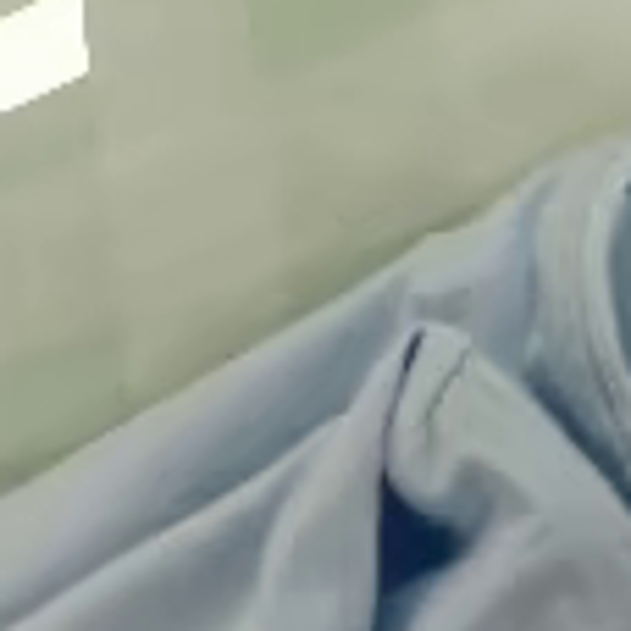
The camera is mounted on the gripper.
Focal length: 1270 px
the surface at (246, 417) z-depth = 25 cm
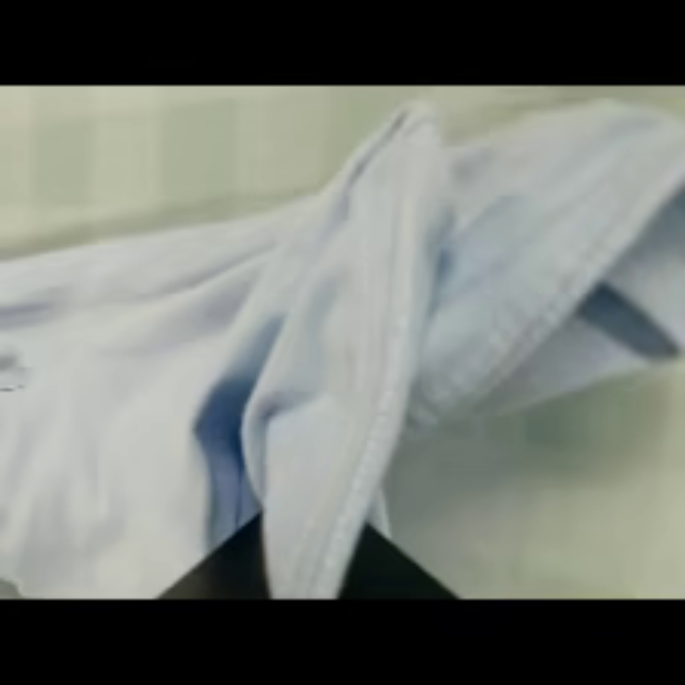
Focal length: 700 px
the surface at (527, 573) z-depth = 22 cm
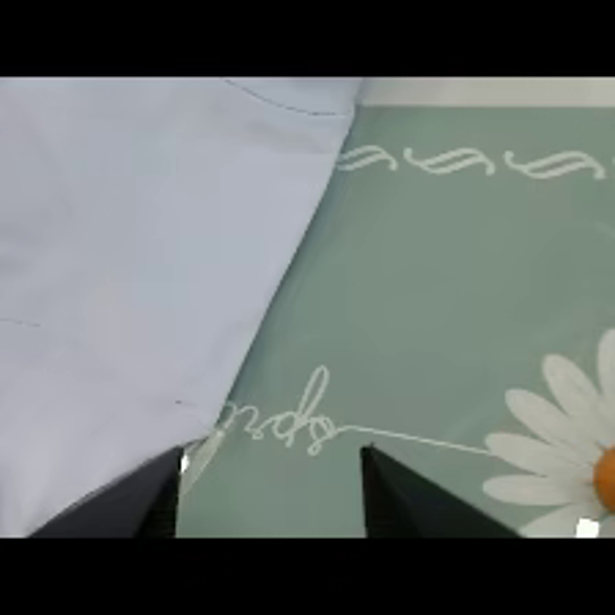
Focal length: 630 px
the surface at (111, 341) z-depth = 33 cm
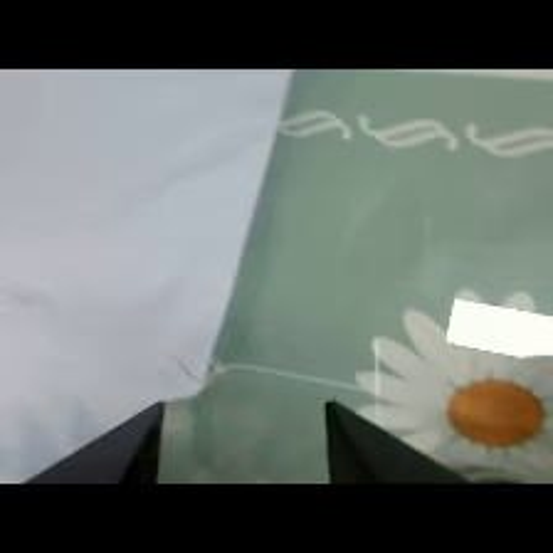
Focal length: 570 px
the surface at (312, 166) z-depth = 22 cm
